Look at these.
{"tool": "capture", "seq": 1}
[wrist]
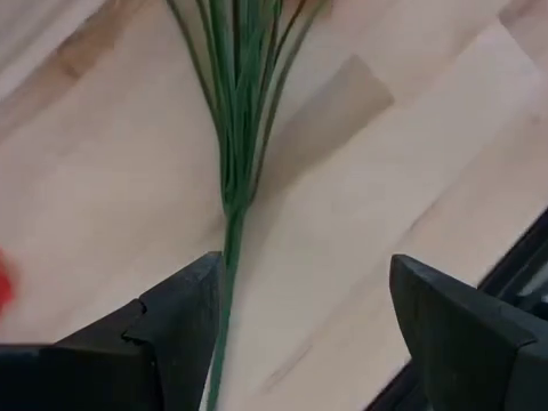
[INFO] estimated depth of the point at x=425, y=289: 3.4 in.
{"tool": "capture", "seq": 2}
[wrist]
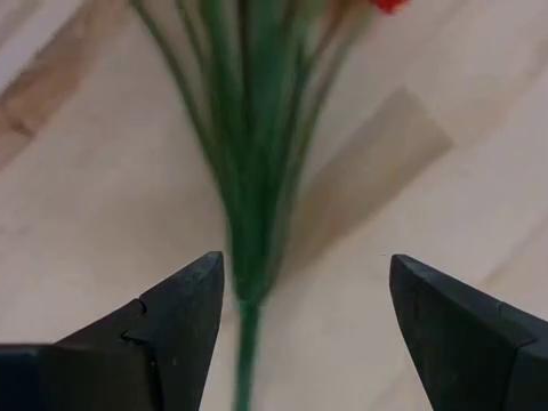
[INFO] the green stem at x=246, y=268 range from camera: 5.2 in.
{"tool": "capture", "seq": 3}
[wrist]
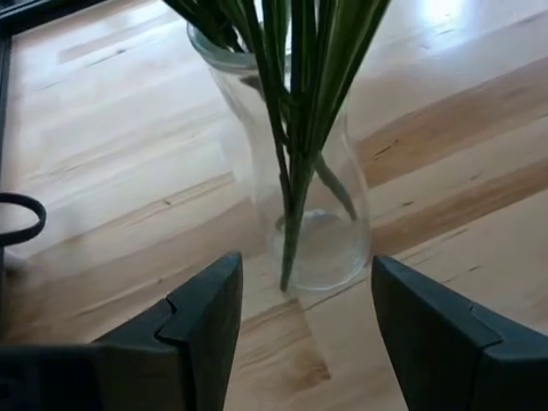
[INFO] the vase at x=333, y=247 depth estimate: 8.2 in.
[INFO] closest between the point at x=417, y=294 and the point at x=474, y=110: The point at x=417, y=294.
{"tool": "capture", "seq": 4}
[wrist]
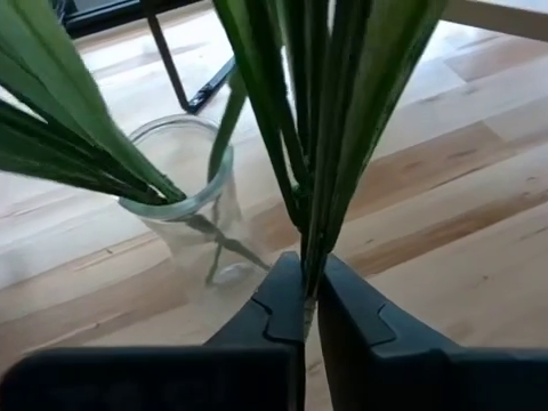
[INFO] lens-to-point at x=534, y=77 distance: 13.2 in.
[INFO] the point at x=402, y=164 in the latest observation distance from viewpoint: 11.7 in.
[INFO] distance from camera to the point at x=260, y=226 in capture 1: 7.1 in.
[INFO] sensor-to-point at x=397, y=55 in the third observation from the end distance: 5.3 in.
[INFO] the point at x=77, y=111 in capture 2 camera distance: 4.8 in.
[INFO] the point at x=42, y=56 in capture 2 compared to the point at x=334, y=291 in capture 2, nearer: The point at x=42, y=56 in capture 2.
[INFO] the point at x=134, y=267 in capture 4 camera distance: 10.7 in.
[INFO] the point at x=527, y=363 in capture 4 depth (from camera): 1.4 in.
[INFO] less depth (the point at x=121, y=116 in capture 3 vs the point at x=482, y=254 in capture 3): The point at x=482, y=254 in capture 3.
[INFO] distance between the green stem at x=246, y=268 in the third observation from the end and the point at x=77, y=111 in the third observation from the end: 3.1 in.
